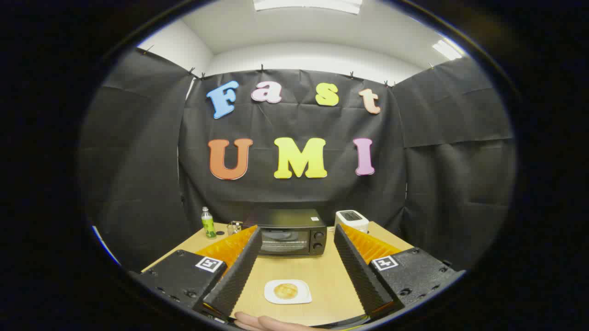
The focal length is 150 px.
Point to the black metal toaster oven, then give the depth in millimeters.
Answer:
(292,238), 533 millimeters

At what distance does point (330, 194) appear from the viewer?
0.974 metres

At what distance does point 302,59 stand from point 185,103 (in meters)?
1.160

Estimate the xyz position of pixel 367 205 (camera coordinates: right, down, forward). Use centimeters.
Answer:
(52.3, 29.2, 102.0)

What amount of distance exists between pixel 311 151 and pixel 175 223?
1.162 meters

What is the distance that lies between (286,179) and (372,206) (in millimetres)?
689

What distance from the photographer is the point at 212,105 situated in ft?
3.132

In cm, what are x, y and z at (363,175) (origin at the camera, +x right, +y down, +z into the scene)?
(46.9, 3.4, 101.5)

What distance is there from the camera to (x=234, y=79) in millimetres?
974

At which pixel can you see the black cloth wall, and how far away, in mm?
[294,193], 956 mm

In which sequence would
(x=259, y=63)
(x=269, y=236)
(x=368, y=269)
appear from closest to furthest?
(x=368, y=269), (x=269, y=236), (x=259, y=63)

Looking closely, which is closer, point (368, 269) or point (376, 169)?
point (368, 269)

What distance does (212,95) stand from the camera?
0.947m

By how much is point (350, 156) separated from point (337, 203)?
15.47 inches

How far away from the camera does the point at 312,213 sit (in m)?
0.690

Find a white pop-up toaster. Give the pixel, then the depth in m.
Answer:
(352,220), 0.635 m

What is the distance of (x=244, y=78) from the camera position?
0.987 m

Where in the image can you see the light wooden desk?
(321,271)

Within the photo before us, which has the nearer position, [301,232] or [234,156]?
[301,232]

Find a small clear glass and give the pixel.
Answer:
[233, 227]

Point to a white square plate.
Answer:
(303,295)

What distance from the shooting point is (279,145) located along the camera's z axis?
39.38 inches

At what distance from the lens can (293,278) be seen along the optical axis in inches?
16.27
